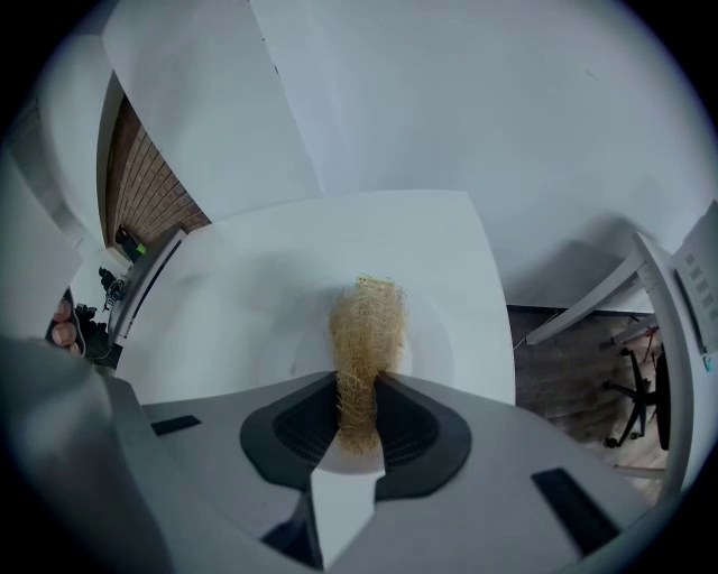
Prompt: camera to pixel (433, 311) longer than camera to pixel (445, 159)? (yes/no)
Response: No

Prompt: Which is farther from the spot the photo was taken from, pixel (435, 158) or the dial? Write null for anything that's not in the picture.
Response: null

